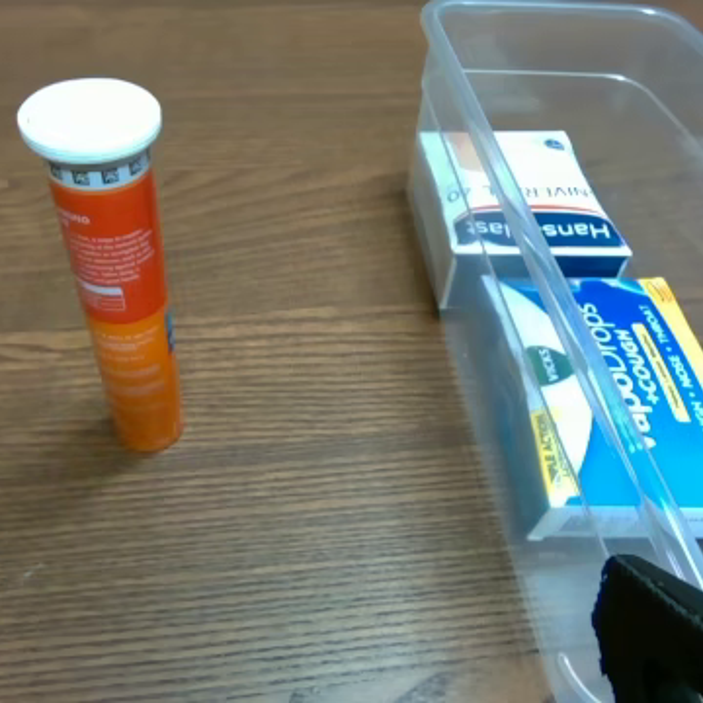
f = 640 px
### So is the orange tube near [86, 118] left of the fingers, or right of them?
Left

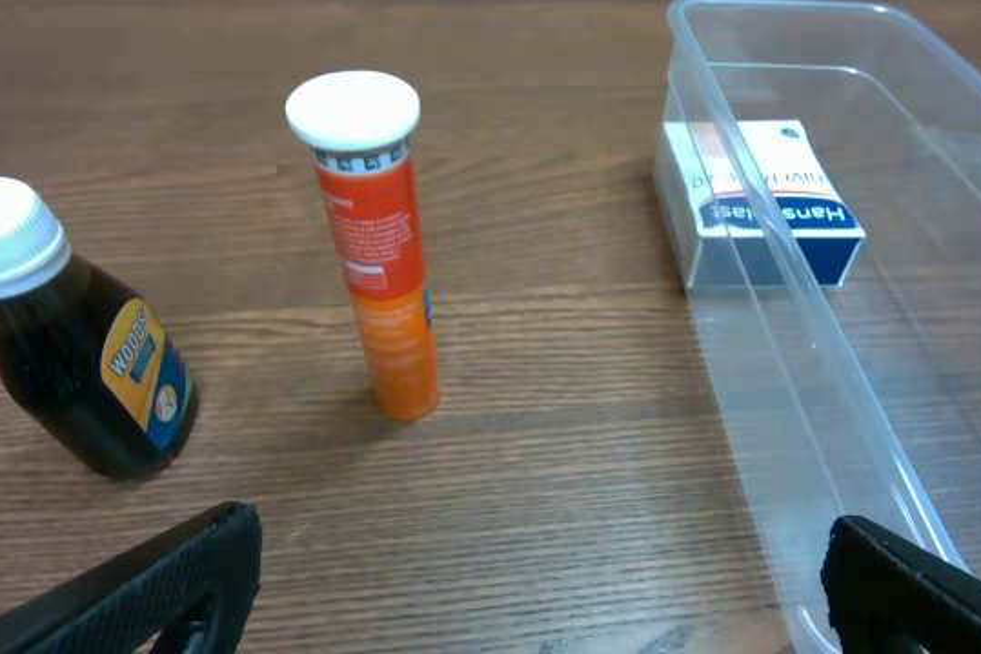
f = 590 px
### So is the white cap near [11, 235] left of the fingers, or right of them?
Left

